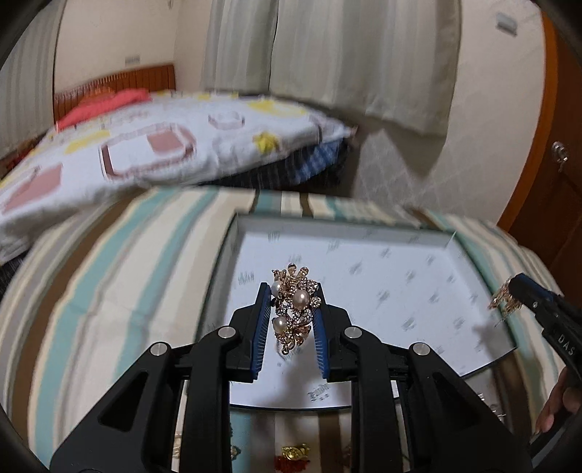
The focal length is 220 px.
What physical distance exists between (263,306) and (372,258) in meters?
0.215

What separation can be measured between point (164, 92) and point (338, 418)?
254.8 centimetres

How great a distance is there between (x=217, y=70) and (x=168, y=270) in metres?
1.458

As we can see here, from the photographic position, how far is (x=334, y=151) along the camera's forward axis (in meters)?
0.751

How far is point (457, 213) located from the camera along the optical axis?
727 millimetres

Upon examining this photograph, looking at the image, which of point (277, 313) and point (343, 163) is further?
point (343, 163)

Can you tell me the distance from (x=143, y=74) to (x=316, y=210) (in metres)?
2.520

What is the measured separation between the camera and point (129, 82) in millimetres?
1411

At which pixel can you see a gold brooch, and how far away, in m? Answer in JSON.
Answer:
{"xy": [294, 309], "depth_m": 0.118}

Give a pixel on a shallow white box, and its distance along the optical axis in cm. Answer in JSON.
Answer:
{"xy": [452, 242], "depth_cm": 29.2}

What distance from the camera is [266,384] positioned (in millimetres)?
150

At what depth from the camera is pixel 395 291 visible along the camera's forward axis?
238 millimetres

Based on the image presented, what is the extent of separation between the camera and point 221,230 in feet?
0.958

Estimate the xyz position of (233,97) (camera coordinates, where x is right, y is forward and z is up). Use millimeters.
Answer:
(-324, 1058, 767)

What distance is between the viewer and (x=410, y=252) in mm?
294

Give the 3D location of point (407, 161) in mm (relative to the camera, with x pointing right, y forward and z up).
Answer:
(475, 791, 297)

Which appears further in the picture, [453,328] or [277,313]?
[453,328]

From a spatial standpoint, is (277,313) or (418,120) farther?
(418,120)

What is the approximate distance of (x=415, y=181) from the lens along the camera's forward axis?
809 millimetres
